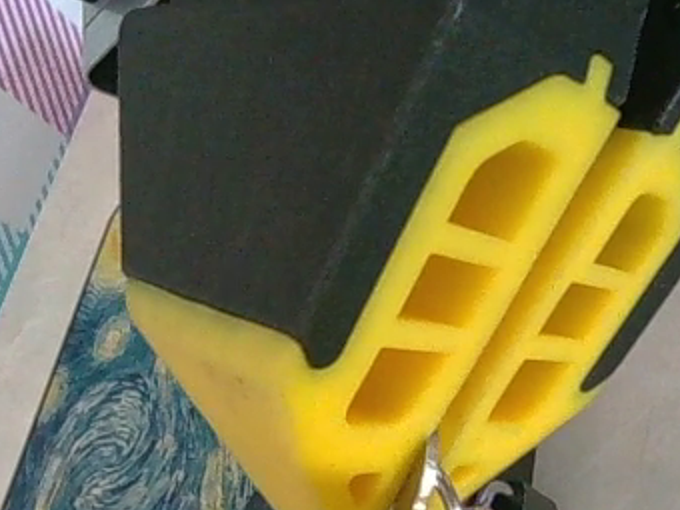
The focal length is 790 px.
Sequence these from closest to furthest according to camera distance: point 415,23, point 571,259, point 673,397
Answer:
1. point 415,23
2. point 571,259
3. point 673,397

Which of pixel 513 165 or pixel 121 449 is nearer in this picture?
pixel 513 165

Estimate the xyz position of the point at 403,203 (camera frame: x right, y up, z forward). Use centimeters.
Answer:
(0.5, 0.4, 6.7)

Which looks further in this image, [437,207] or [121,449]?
[121,449]

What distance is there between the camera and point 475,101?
0.066m

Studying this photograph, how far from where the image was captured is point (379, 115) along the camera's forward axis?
0.065 meters

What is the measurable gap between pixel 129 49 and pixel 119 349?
22.7cm

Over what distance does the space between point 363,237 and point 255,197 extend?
0.046 ft

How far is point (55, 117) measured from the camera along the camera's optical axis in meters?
0.621

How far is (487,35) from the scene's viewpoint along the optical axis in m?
0.063

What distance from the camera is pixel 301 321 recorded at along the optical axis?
6.9 cm

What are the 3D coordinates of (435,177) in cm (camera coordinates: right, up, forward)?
(0.8, 0.7, 6.7)

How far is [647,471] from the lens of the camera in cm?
26.0

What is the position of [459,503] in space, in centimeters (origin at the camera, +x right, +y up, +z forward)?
(1.4, -3.0, 9.3)

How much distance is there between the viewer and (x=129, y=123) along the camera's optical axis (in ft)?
0.314

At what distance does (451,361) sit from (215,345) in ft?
0.079

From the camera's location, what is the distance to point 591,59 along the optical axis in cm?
7.1

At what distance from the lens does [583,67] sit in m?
0.071

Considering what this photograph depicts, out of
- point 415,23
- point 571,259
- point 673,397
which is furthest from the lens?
point 673,397

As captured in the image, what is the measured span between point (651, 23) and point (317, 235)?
4.7 cm

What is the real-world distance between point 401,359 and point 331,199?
23 millimetres

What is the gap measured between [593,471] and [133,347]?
177 mm
